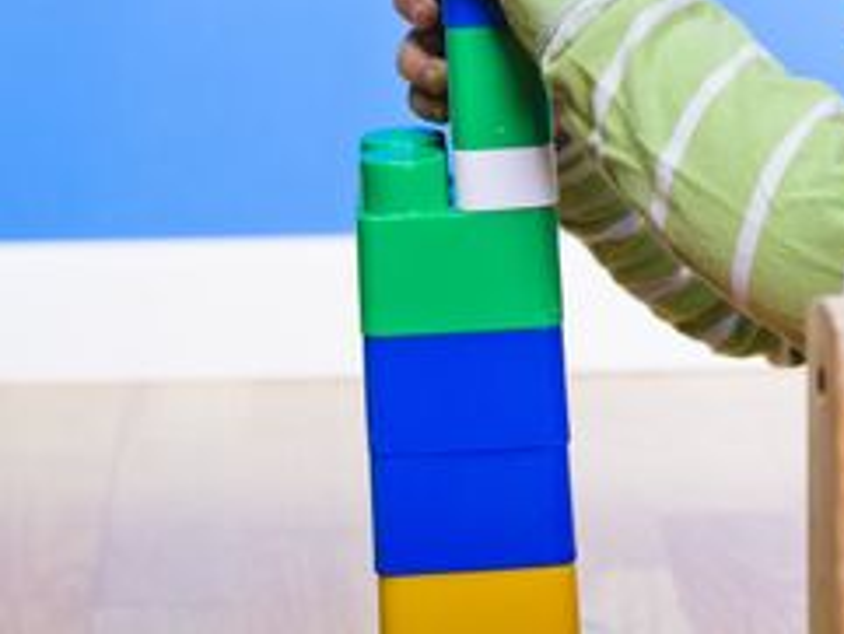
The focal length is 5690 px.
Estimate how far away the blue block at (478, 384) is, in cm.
150.4
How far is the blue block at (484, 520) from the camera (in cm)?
150.8
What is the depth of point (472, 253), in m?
1.50
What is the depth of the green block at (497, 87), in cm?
150.4
